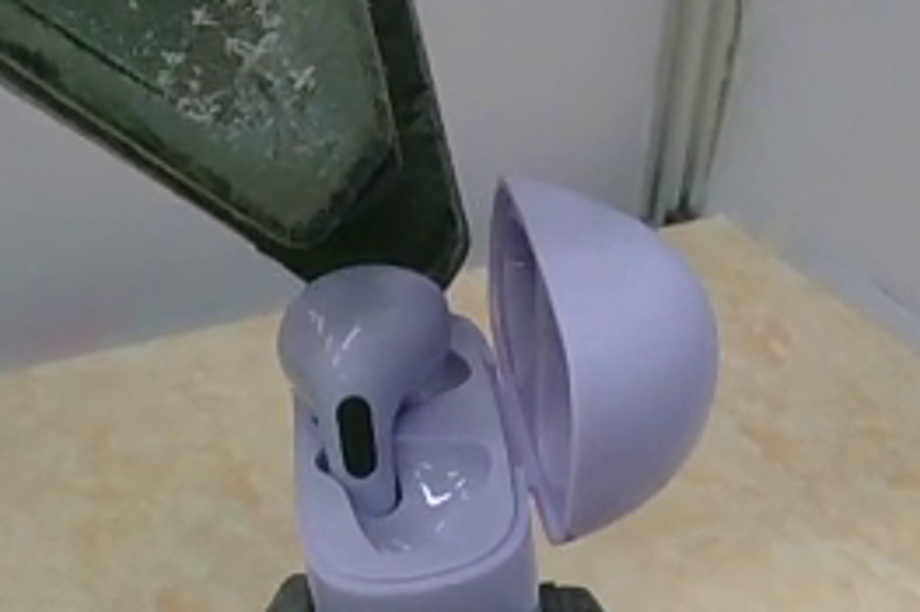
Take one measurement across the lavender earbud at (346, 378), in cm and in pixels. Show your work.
Actual span ≈ 1.3 cm
Edges: (281, 356), (410, 400)
Span in the image = sqrt((410 - 281)^2 + (400 - 356)^2) = 136 px
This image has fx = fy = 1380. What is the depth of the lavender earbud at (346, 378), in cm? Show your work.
Depth = focal length * actual span / span in the image = 1380 * 1.3 / 136 = 13.2 cm
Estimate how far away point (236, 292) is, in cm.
80.6
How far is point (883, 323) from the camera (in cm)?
78.4
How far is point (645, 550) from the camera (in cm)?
60.4
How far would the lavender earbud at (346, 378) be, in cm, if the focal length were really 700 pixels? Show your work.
Depth = focal length * actual span / span in the image = 700 * 1.3 / 136 = 6.7 cm
